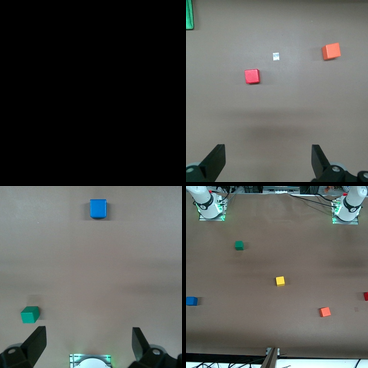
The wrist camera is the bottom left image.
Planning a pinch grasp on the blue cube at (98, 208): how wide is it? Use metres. 0.051 m
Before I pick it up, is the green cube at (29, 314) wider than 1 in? yep
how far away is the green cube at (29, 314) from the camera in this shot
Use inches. 22.3 in
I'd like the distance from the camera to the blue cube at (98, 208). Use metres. 0.442 m
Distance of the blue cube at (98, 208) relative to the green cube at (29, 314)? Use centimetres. 46.0 cm
